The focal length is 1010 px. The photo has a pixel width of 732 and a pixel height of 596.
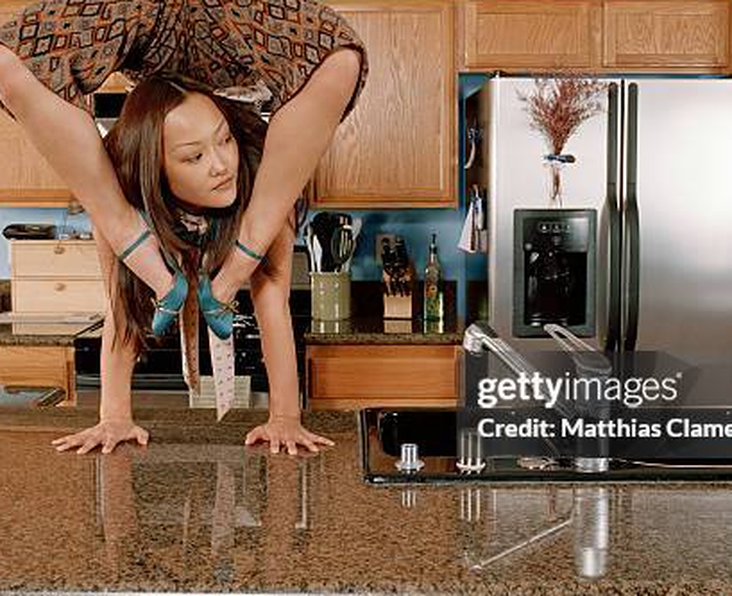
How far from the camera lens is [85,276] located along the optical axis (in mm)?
4108

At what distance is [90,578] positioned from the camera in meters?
1.17

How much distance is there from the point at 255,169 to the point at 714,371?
7.93 ft

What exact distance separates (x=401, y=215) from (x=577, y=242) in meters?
0.98

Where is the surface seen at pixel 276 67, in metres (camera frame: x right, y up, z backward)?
(-0.14, 0.35, -1.52)

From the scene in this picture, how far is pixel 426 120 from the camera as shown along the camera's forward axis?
12.7ft

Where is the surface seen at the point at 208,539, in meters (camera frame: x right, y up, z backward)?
(-0.20, -0.30, -1.29)

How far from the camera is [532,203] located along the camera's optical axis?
348 centimetres

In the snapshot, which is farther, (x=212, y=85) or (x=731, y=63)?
(x=731, y=63)

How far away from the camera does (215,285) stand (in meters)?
1.57

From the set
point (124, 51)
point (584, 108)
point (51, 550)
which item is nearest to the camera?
point (51, 550)

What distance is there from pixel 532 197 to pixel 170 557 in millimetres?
2475

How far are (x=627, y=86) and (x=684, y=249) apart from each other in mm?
590

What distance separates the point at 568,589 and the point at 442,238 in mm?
3179

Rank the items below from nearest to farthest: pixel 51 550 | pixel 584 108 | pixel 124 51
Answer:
pixel 51 550
pixel 124 51
pixel 584 108

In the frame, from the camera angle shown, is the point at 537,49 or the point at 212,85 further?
the point at 537,49

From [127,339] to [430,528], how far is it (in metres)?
0.64

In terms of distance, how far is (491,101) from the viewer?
11.4ft

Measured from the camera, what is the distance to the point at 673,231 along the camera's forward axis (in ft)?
11.4

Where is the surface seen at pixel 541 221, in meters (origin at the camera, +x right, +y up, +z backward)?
(0.60, 0.27, -3.48)

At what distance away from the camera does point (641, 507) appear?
55.9 inches

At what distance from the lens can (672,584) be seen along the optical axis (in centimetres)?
116

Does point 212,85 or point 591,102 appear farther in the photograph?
point 591,102
